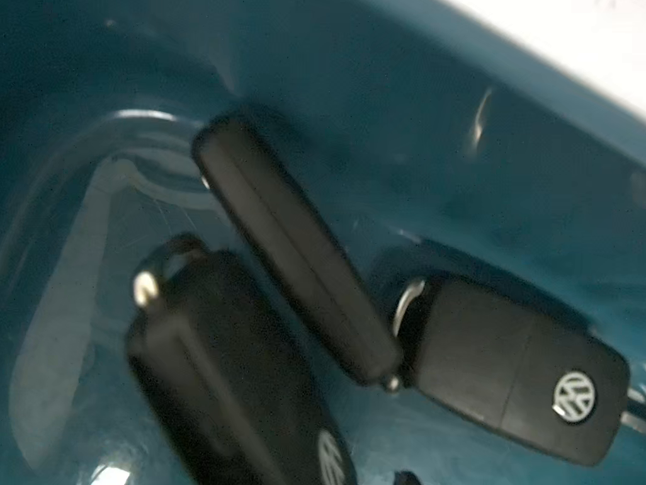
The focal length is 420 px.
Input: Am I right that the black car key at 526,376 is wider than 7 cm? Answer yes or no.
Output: No.
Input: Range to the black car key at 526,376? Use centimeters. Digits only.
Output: 10.5
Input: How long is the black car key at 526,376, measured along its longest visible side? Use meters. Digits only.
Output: 0.062
